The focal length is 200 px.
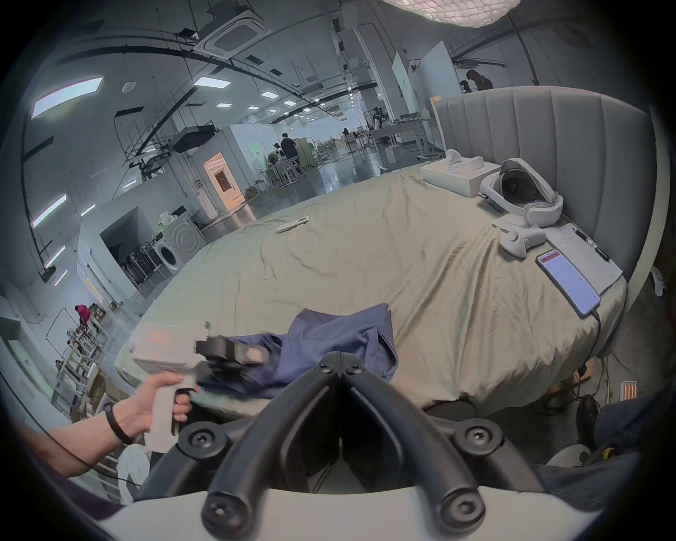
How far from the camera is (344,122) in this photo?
5.78m

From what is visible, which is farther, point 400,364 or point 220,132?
point 220,132

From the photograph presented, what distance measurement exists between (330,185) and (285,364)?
379.4 centimetres

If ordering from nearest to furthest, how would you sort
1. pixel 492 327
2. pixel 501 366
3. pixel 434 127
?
pixel 501 366 < pixel 492 327 < pixel 434 127

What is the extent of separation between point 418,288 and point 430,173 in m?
0.58

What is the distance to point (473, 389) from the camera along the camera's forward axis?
18.9 centimetres

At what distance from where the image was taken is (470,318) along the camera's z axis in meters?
0.26

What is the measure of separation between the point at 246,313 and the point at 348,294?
0.891 feet

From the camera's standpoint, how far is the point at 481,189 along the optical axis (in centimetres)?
47.3

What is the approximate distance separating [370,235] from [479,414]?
490mm

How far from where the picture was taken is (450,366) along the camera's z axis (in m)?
0.23

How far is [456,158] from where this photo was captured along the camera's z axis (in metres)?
0.57

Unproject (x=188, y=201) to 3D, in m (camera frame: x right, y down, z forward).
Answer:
(-5.747, -2.667, 6.037)

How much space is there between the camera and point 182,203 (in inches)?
231.10

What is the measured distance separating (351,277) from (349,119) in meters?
7.47

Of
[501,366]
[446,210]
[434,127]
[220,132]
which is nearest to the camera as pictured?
[501,366]

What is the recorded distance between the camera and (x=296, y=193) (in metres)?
4.16

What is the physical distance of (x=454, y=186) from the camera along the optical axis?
585 mm

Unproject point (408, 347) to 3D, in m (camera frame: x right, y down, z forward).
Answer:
(0.105, 0.114, 0.272)

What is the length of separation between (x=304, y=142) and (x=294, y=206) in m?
6.34

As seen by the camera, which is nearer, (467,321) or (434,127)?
(467,321)

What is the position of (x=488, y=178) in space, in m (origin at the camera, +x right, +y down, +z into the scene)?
(0.452, -0.278, 0.448)

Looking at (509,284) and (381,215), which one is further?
(381,215)
